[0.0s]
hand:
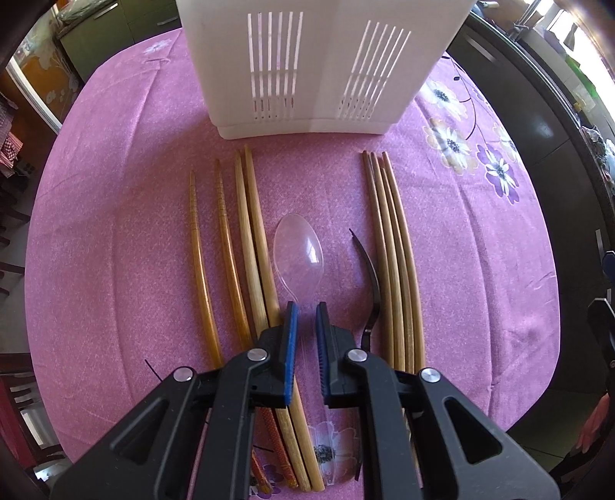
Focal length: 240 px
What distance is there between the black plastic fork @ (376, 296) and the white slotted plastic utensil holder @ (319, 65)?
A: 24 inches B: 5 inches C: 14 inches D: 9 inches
B
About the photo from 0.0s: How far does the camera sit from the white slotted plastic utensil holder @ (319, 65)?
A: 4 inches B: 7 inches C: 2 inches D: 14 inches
A
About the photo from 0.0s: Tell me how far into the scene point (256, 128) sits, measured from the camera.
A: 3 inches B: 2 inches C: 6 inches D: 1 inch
C
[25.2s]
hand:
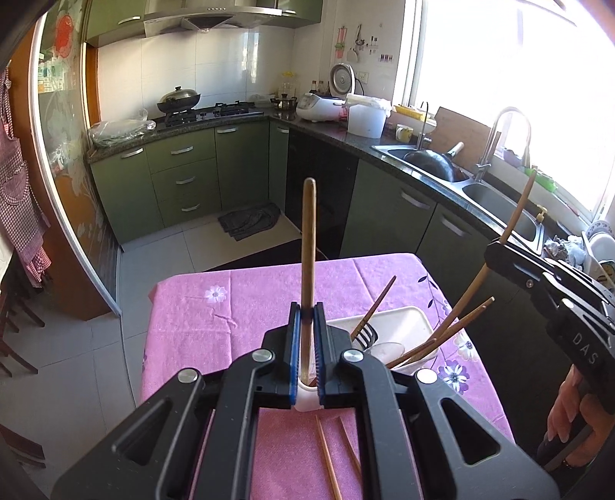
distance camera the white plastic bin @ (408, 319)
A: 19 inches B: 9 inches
B
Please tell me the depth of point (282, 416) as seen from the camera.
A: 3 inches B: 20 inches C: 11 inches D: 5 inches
C
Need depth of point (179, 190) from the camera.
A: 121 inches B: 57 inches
B
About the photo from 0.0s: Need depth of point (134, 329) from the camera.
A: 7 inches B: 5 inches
B
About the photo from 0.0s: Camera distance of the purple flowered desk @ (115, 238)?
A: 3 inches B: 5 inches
B
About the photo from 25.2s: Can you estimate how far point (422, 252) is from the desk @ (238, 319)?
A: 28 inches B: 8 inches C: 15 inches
A
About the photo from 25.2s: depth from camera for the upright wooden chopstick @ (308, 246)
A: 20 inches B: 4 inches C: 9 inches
B
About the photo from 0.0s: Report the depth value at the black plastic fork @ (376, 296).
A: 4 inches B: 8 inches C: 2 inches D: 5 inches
D
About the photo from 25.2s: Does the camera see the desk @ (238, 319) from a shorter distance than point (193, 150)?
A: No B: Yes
B
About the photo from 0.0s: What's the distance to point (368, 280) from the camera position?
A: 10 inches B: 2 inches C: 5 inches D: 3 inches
C
